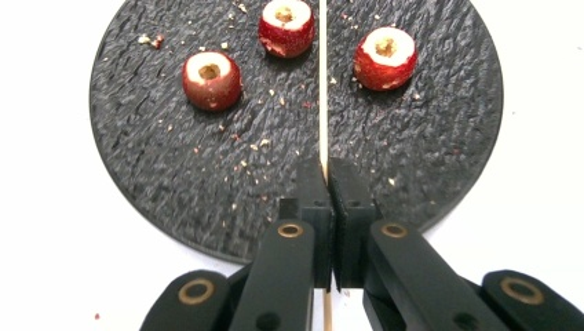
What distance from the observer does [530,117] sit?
164 mm

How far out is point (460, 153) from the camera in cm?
13.6

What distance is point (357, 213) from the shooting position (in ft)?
0.247

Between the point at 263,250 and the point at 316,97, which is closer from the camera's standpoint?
the point at 263,250

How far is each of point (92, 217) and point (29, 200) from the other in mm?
36

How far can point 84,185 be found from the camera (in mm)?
156

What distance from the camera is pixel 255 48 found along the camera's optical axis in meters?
0.173

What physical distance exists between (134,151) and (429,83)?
15.2 centimetres

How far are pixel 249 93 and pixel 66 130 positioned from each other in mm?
106

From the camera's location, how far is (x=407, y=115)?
15.3 cm

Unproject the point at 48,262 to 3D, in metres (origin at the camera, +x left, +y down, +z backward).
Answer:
(0.117, 0.047, -0.142)

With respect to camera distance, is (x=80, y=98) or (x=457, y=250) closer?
(x=457, y=250)

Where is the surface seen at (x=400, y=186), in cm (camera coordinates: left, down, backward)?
(-4.9, 1.0, -13.5)

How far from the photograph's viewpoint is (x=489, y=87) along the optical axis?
147 millimetres

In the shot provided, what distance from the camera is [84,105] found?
0.173 meters

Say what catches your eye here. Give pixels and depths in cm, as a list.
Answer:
- round black plate (152, 152): 14.2 cm

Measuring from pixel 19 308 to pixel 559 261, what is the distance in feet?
0.818

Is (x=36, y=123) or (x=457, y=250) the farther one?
(x=36, y=123)
